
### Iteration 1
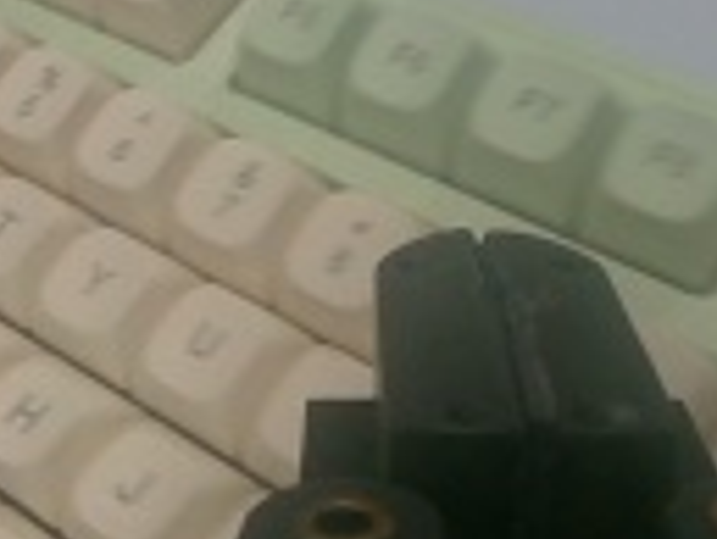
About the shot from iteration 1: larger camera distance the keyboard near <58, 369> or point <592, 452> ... the keyboard near <58, 369>
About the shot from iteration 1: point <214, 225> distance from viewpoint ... 15.5cm

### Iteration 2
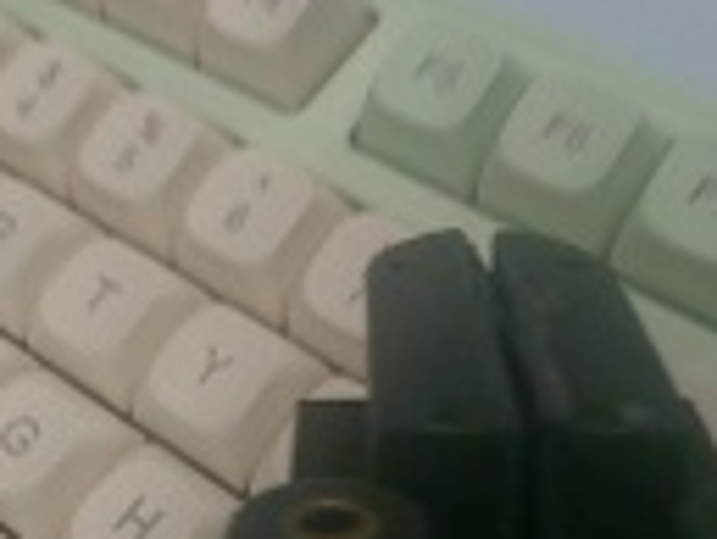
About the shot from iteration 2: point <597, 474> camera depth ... 7.4cm
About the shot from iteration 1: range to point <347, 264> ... 14.6cm
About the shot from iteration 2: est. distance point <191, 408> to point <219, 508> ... 1.2cm
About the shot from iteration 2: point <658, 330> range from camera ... 13.5cm
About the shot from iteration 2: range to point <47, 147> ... 16.1cm
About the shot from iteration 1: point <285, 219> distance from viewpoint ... 15.2cm
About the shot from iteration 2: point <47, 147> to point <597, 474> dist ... 10.7cm
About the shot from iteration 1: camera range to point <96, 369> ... 15.4cm
